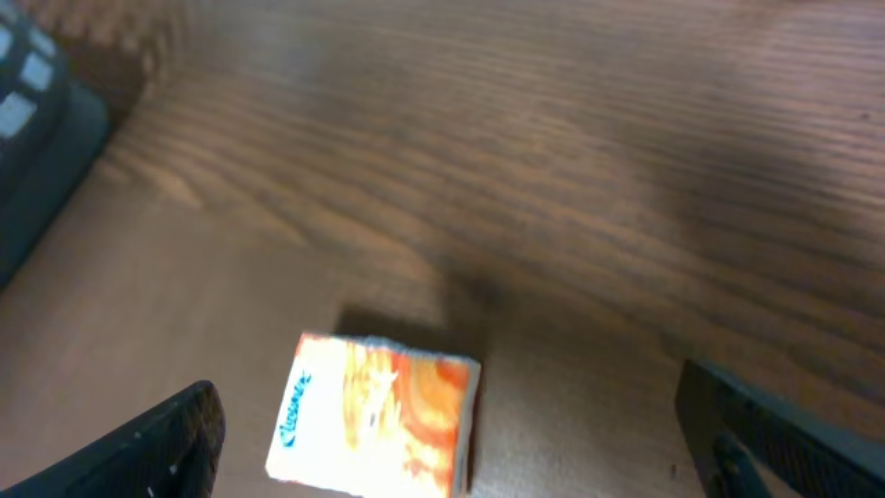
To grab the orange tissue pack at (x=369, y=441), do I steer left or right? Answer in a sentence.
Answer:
Compared with the jaws, the orange tissue pack at (x=369, y=441) is off to the left.
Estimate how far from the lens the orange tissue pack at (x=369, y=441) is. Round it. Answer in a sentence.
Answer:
From where the picture was taken, the orange tissue pack at (x=369, y=441) is about 16 centimetres away.
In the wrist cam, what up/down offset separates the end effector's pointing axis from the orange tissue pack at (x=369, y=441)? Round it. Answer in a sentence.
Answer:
According to the wrist camera, the orange tissue pack at (x=369, y=441) sits relative to the claw's center line at 6 centimetres down.
